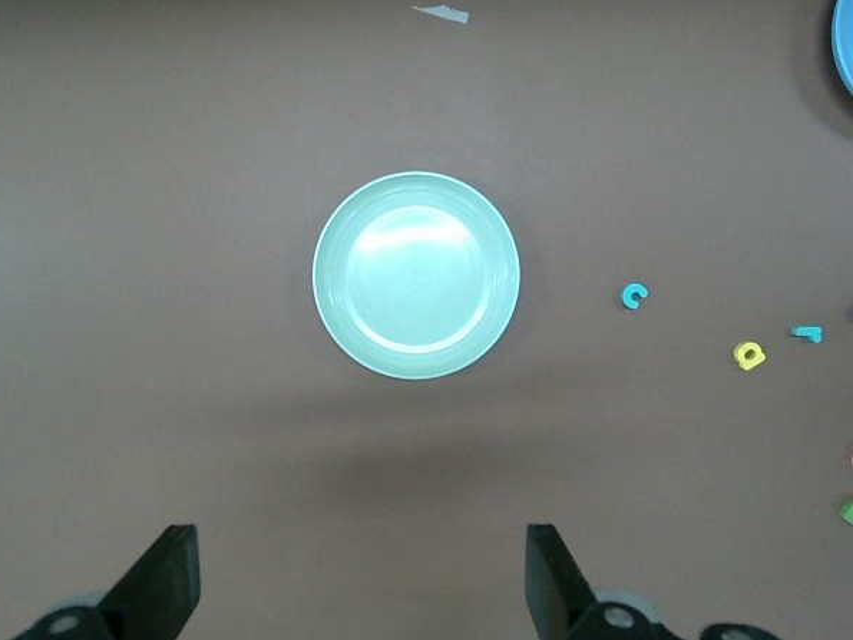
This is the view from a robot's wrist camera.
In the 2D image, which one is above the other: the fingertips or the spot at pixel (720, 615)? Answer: the fingertips
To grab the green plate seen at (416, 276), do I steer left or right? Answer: right
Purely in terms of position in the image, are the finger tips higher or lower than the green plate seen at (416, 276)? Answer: lower
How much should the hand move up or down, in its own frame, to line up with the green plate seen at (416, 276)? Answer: up by 7.7 cm
